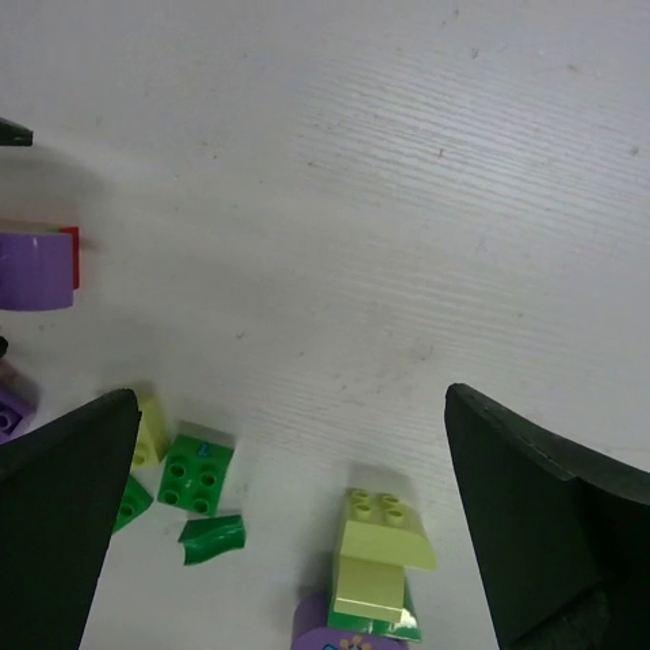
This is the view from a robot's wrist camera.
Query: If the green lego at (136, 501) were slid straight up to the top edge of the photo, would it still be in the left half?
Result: Yes
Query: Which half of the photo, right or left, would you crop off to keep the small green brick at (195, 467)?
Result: Right
